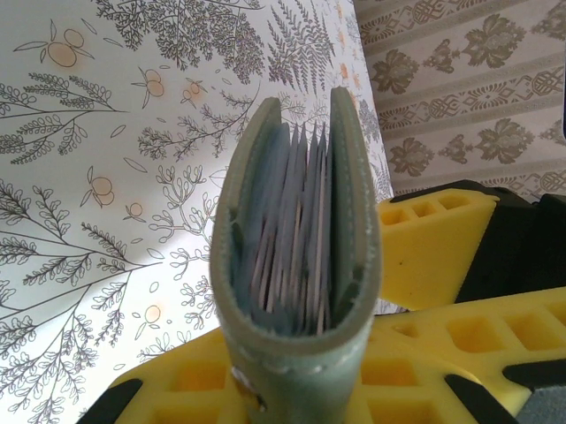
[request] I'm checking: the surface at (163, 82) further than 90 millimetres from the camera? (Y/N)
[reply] Y
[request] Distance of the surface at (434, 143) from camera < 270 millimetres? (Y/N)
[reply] N
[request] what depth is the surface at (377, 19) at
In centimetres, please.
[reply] Roughly 53.0 centimetres from the viewpoint.
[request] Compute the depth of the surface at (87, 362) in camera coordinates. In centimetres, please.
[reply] Around 15.0 centimetres.
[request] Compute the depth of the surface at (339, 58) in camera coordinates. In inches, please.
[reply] Roughly 16.4 inches.
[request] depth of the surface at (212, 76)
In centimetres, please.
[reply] The depth is 23.1 centimetres.
